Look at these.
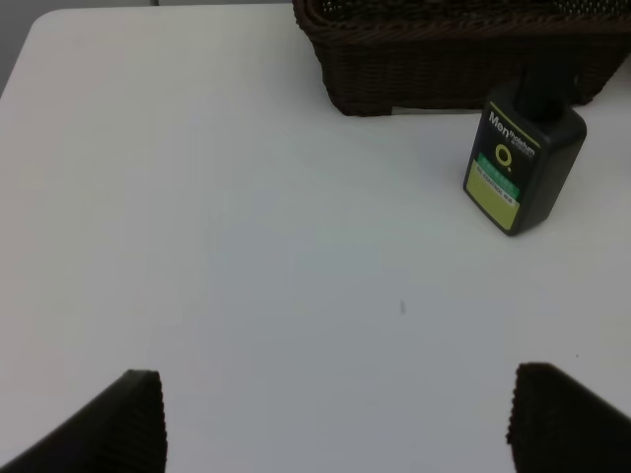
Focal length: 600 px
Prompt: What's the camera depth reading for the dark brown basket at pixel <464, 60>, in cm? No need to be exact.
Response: The dark brown basket at pixel <464, 60> sits about 47 centimetres away.

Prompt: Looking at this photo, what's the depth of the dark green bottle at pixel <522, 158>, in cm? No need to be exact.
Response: I'd estimate 38 centimetres.

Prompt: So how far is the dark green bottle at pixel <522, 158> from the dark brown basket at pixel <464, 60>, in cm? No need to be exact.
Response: Just about 12 centimetres.

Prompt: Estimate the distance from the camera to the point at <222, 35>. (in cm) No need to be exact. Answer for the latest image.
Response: The point at <222, 35> sits about 60 centimetres away.

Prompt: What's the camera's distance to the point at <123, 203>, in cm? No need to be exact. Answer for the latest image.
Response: I'd estimate 46 centimetres.

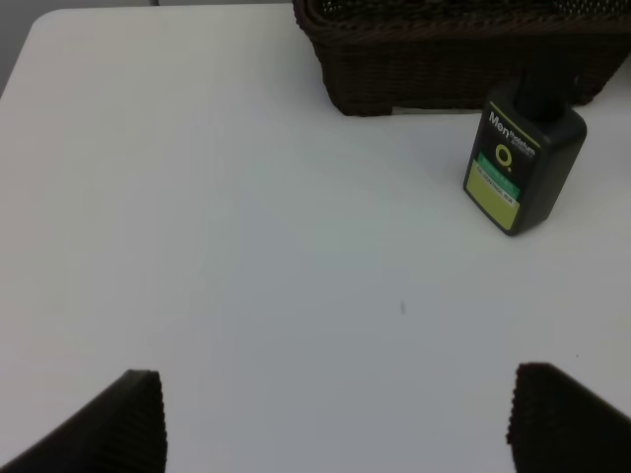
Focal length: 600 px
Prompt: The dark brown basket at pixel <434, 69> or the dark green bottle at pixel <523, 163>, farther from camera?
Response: I think the dark brown basket.

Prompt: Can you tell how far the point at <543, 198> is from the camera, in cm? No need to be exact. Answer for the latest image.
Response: Somewhere near 41 centimetres.

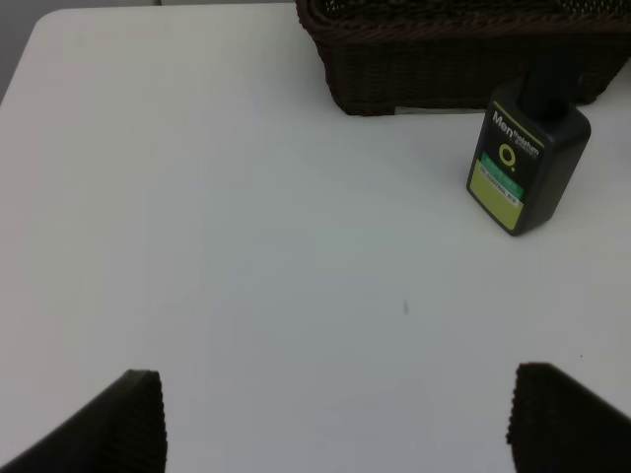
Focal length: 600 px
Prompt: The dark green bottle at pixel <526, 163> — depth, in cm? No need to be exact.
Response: About 38 centimetres from the camera.

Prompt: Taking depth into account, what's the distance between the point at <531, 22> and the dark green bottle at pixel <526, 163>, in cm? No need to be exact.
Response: 12 centimetres or so.

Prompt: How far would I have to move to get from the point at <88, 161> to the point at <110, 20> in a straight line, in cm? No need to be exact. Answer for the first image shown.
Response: approx 20 centimetres

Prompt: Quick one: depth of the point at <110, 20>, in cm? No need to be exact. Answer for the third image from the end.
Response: Close to 61 centimetres.

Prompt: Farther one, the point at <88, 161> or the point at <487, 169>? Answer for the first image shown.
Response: The point at <88, 161> is further away.

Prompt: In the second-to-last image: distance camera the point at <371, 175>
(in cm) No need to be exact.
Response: 48 centimetres.

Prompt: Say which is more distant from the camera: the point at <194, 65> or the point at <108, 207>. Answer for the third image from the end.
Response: The point at <194, 65>, it's more distant.

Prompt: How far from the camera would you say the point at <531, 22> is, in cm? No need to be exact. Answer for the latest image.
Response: Around 44 centimetres.

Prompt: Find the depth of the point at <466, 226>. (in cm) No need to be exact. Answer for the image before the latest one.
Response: Roughly 45 centimetres from the viewpoint.

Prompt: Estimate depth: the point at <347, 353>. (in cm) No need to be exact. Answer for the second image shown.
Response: It's about 38 centimetres away.

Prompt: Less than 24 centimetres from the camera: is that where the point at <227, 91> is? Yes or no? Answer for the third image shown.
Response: no

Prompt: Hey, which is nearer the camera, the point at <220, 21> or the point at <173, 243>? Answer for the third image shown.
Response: It's the point at <173, 243>.

